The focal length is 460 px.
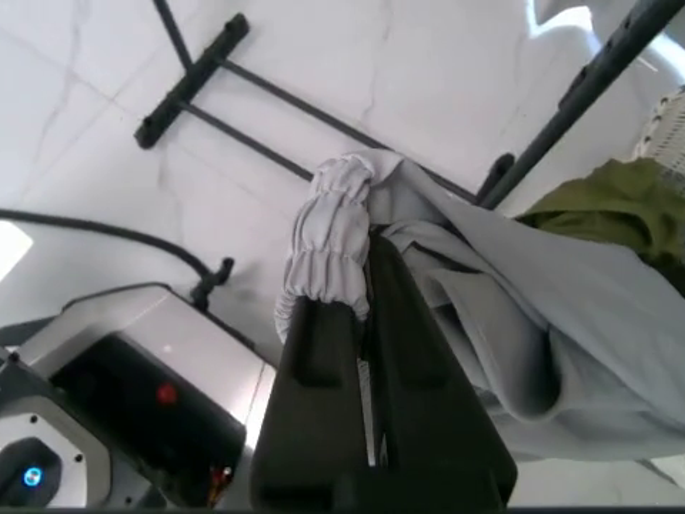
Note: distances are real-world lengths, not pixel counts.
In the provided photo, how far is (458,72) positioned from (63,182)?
3.134 feet

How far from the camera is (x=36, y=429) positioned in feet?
1.370

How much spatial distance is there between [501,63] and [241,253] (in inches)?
30.09

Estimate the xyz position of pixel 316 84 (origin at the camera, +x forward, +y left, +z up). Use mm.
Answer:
(1094, 65, 410)

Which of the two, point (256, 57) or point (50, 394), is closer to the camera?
point (50, 394)

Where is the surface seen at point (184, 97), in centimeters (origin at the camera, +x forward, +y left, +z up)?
(105.1, 37.0, 37.3)

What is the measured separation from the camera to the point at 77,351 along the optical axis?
64.2cm

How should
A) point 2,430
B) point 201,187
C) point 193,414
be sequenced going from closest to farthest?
1. point 2,430
2. point 193,414
3. point 201,187

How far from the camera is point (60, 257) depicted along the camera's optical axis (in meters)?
0.950

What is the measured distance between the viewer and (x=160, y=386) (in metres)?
0.641

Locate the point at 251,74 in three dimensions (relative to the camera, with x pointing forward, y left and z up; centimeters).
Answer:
(108.8, 21.9, 43.6)

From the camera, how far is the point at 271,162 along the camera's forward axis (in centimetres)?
103.8

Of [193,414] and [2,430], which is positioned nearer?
[2,430]

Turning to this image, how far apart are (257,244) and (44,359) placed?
46.7 cm

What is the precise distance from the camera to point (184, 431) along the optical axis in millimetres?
628

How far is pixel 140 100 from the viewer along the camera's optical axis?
3.519ft

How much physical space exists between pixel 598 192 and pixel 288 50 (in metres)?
0.849

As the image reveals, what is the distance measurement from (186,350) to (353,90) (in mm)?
728

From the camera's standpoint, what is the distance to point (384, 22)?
1.147 m

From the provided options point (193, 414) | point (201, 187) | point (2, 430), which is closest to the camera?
point (2, 430)

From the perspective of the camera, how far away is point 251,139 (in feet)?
3.446

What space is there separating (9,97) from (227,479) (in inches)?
41.33
